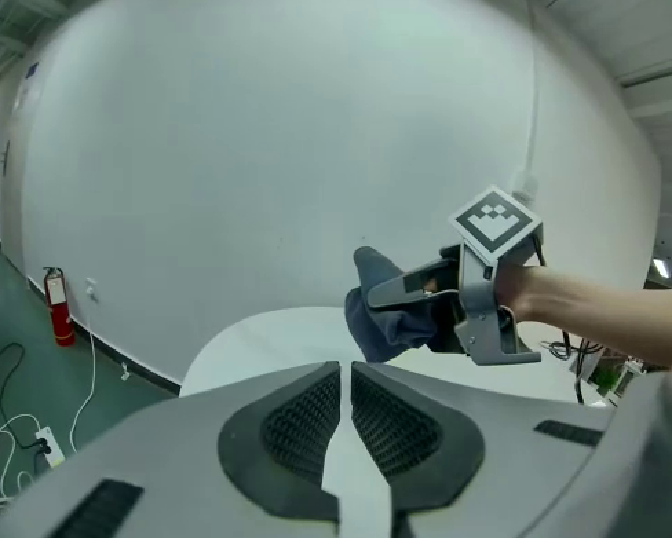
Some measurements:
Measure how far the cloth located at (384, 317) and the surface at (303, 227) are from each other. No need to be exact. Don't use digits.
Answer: Forty-eight centimetres.
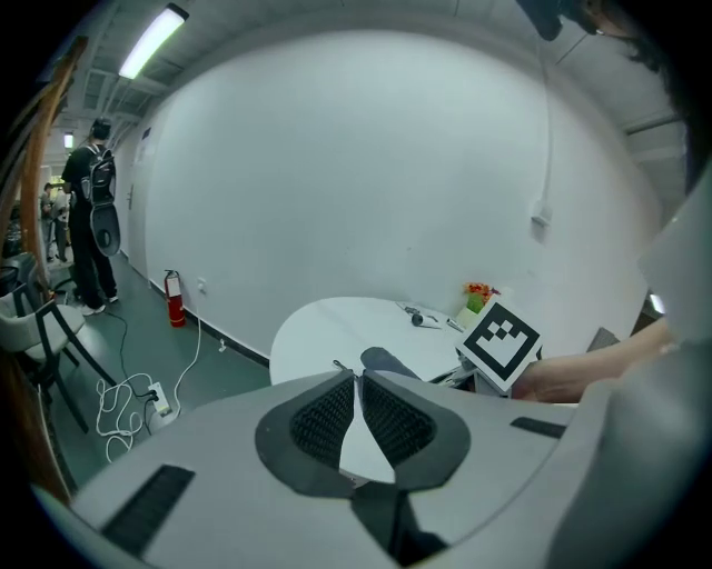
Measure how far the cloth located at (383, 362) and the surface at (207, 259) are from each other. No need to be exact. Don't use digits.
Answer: One hundred twenty-six centimetres.
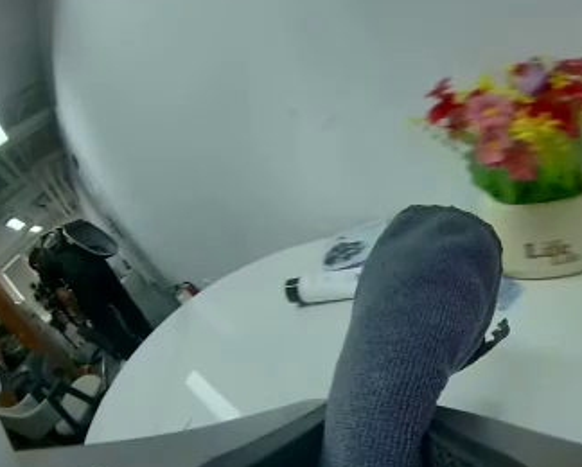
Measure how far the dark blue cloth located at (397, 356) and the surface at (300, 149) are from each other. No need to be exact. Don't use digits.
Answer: Forty-five centimetres.
